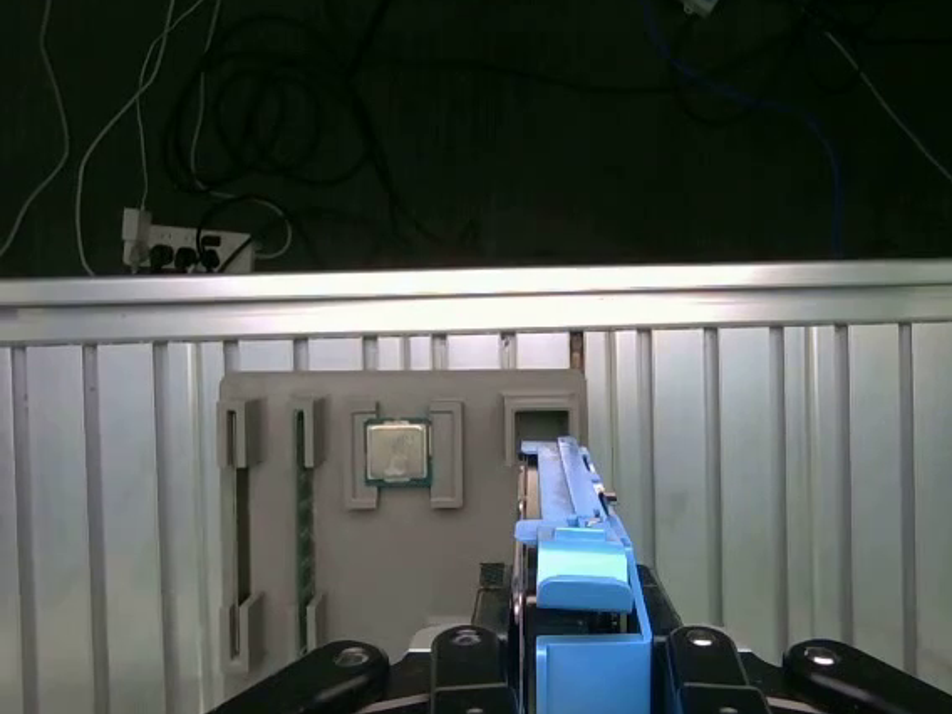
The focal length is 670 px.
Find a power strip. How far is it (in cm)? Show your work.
Location: (155, 247)
Edges: (122, 236), (251, 265)
Apparent size = sqrt((251 - 122)^2 + (265 - 236)^2) = 132 px
Real size: about 22.4 cm
Distance from the camera = focal length * real size / apparent size = 670 * 22.4 / 132 = 113.7 cm
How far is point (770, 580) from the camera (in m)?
0.396
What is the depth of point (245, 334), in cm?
38.0
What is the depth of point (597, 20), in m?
1.216
